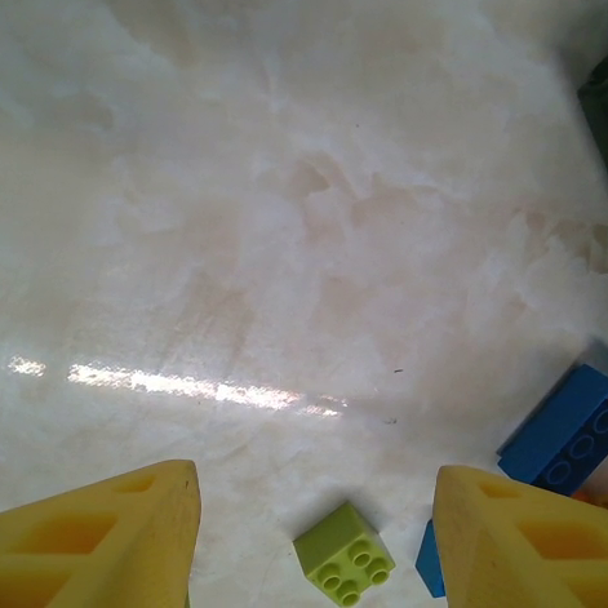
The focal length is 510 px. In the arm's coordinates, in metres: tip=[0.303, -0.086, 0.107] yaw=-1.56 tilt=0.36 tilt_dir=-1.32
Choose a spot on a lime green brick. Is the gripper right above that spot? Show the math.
Lime green brick: at (345, 553)
Going straight down, the gripper lands at: (225, 307)
Error right in the picture ≈ 0.040 m
Error up in the picture ≈ -0.110 m
Picture right, in the arm's axes = (cos(yaw), sin(yaw)) = (cos(-1.56), sin(-1.56)) = (0.011, -1.000)
Picture up, in the arm's axes = (-sin(yaw), cos(yaw)) = (1.000, 0.011)
Move = error right × picture right + error up × picture up = 0.040 × (0.011, -1.000) + (-0.110) × (1.000, 0.011) = (-0.110, -0.041) m
New position = tip + move = (0.303, -0.086) + (-0.110, -0.041) = (0.193, -0.127) m
Length of the move = √((-0.110)² + (-0.041)²) = 0.117 m
Lined up (within 0.02 m)? 0.117 ≥ 0.02, so no
